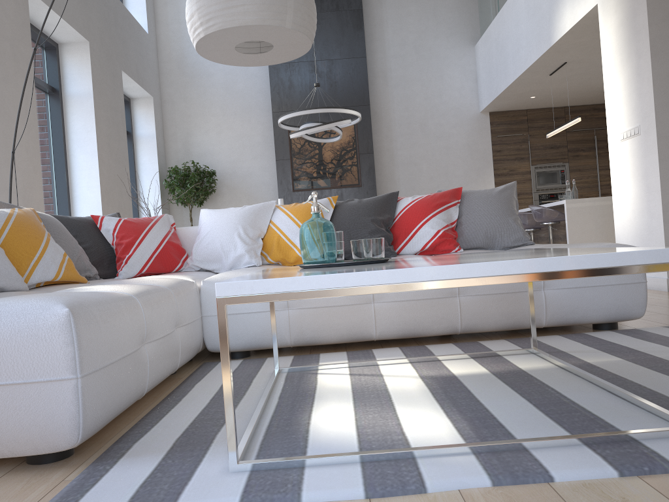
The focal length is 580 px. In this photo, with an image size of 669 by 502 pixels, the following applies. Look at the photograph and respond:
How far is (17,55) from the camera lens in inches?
190

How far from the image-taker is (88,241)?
3325 mm

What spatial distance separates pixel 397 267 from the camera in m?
1.40

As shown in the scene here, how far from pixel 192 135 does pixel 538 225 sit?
17.7 feet

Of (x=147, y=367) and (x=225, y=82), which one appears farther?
(x=225, y=82)

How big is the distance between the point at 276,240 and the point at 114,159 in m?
4.27

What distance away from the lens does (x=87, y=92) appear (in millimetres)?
6390

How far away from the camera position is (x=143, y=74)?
8290 mm

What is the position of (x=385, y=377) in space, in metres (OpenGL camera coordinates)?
(0.19, -0.47, -2.15)

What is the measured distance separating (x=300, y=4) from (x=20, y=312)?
1.72 meters

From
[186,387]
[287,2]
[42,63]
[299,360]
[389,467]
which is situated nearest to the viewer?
[389,467]

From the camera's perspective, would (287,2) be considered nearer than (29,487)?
No

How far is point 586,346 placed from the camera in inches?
96.9

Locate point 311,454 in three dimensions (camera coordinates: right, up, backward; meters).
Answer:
(-0.06, -0.49, -1.39)

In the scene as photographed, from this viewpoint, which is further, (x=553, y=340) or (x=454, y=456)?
(x=553, y=340)

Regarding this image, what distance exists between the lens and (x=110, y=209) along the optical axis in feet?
21.8

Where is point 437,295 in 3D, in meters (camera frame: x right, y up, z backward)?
(0.49, -0.21, -2.78)

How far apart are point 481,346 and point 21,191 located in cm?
395

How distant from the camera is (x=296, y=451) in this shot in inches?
56.1

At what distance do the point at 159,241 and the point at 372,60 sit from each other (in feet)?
21.9

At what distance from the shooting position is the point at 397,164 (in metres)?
9.16

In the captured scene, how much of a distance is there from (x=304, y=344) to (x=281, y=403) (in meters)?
0.92

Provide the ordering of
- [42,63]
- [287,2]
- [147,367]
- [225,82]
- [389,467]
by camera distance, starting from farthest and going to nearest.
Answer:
[225,82] → [42,63] → [287,2] → [147,367] → [389,467]
